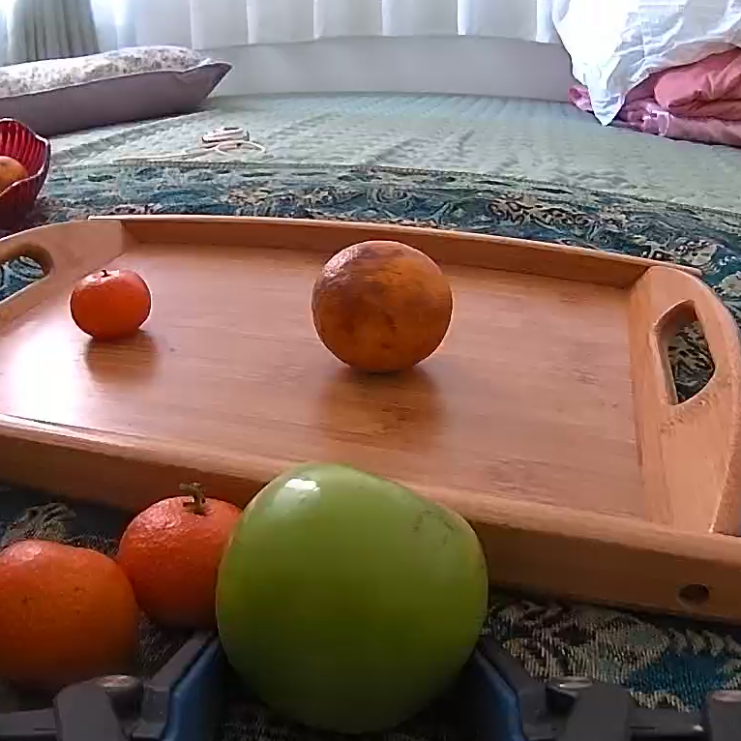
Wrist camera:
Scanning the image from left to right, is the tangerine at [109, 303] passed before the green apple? yes
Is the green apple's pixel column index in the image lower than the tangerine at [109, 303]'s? no
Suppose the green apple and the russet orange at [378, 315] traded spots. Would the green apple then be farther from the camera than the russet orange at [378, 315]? yes
